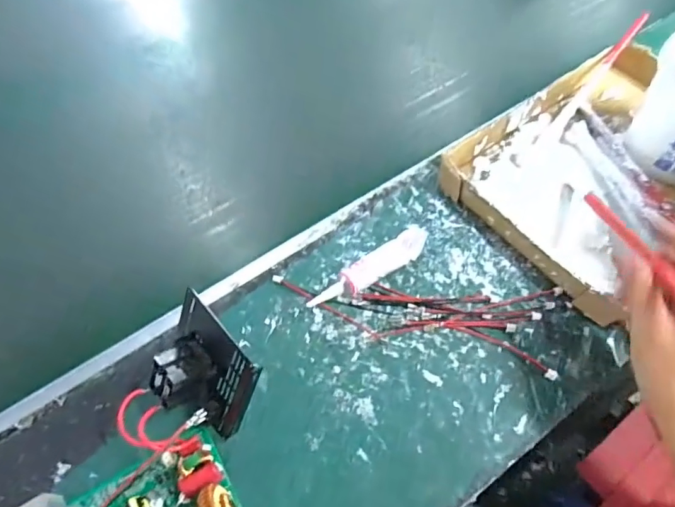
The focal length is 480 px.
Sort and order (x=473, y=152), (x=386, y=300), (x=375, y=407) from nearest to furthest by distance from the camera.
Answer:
(x=375, y=407) → (x=386, y=300) → (x=473, y=152)

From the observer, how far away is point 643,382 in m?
0.297

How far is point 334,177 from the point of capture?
1407 mm

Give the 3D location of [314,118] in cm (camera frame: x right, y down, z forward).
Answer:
(-6.2, -38.0, 136.1)

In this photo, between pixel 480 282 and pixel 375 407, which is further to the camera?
pixel 480 282

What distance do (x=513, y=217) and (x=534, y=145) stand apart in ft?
0.326

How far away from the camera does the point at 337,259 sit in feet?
1.555

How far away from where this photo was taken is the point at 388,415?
391 mm

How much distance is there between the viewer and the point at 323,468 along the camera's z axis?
0.374m

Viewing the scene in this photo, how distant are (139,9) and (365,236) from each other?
0.941 metres

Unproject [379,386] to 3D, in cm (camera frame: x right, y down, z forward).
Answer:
(3.6, 11.5, 40.4)

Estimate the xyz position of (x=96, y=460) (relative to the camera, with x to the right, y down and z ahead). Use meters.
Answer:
(-0.196, 0.169, 0.399)

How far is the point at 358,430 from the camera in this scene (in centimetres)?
38.6

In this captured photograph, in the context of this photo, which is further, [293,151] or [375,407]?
[293,151]

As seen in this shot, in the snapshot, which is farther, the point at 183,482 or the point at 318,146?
the point at 318,146

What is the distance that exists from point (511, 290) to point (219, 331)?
0.871ft

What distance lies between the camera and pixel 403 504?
35.6 cm

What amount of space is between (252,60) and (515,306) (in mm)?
1065

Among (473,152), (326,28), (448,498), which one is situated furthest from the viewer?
(326,28)

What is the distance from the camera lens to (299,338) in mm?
435

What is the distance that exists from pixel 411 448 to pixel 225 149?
1.096 meters

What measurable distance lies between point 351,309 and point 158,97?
3.087ft

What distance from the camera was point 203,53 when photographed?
121.7cm
